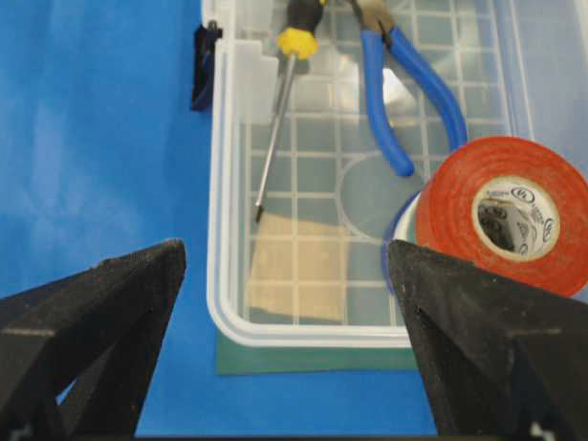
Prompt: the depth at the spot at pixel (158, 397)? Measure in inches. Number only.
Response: 11.6

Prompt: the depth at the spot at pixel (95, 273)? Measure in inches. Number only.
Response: 4.7

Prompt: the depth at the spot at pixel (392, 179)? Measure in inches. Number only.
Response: 13.3

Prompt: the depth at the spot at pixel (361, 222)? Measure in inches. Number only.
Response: 13.0

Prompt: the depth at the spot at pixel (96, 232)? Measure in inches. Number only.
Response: 12.6

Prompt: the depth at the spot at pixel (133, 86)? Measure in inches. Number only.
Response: 13.8

